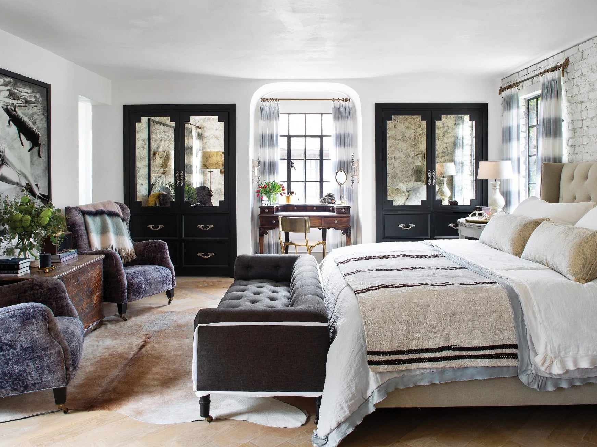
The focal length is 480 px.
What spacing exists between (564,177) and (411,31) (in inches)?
73.5

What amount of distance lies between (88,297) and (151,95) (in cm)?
315

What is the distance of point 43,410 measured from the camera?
8.38 feet

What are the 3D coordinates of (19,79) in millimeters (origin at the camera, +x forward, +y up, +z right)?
(4051, 1216, -2353)

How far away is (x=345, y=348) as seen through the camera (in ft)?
7.18

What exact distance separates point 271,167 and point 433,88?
102 inches

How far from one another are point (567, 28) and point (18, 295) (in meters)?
4.49

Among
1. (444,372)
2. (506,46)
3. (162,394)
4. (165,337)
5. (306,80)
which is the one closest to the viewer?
(444,372)

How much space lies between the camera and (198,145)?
19.8ft

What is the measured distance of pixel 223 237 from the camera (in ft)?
20.0

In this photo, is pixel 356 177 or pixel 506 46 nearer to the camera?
pixel 506 46

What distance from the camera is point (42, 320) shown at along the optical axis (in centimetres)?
241

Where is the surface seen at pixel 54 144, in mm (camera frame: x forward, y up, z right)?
(4620, 762, -2340)

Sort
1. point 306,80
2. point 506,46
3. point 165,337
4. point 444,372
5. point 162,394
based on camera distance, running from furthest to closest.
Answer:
point 306,80
point 506,46
point 165,337
point 162,394
point 444,372

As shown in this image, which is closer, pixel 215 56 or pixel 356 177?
pixel 215 56

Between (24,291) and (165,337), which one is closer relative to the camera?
(24,291)

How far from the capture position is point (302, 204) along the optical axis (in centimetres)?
693

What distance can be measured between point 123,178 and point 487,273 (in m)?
4.80

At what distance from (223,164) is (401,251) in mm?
3232

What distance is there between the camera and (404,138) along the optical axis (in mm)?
5959

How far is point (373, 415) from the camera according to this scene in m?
2.47

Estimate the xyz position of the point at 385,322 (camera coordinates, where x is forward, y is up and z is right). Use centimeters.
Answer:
(218, -45, 40)

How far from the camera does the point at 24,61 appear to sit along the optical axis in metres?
4.20
